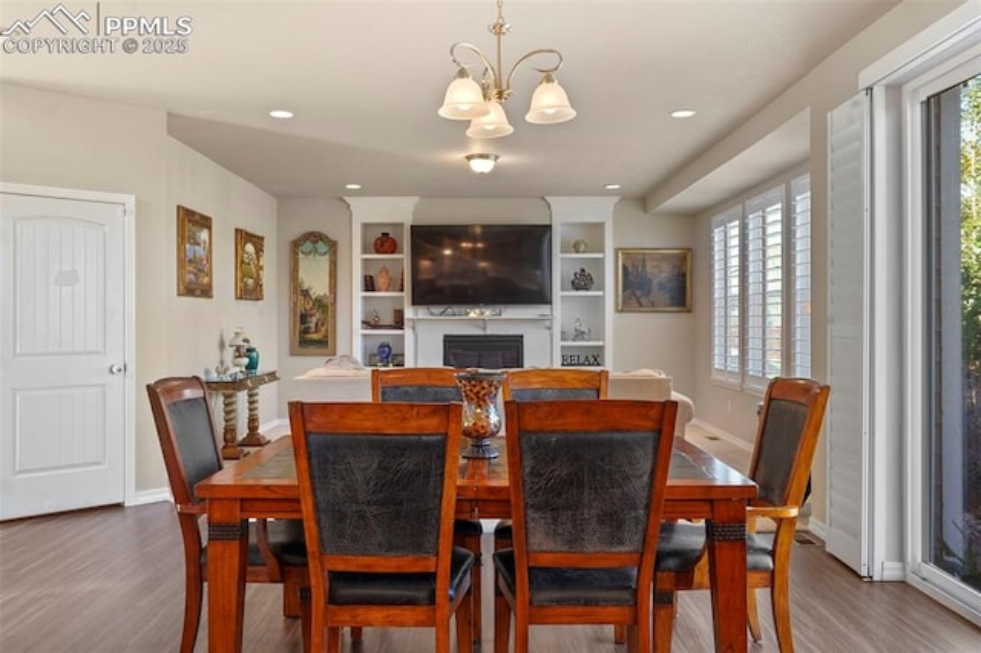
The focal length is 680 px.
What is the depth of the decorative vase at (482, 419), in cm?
233.2
